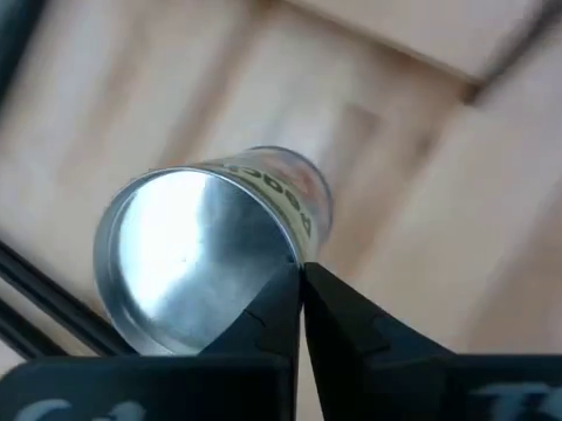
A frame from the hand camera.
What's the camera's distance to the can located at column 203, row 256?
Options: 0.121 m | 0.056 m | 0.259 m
0.121 m
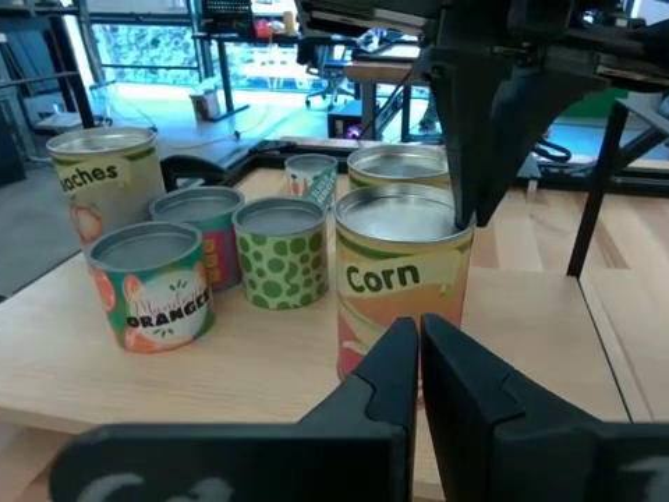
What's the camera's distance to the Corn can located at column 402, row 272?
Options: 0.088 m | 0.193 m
0.193 m
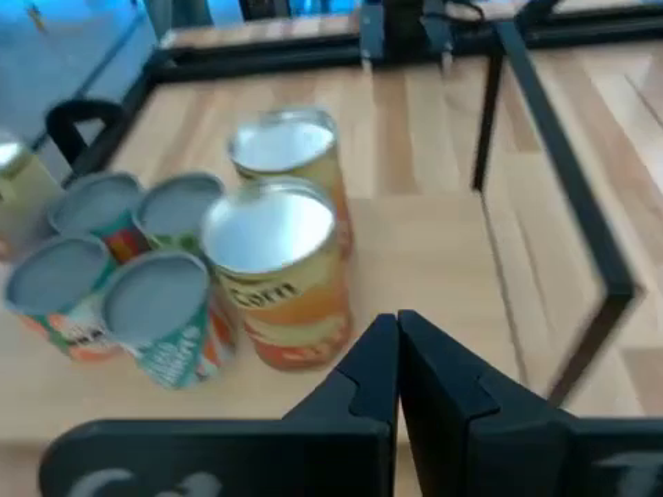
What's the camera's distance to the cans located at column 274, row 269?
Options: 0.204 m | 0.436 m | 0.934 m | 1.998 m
0.204 m
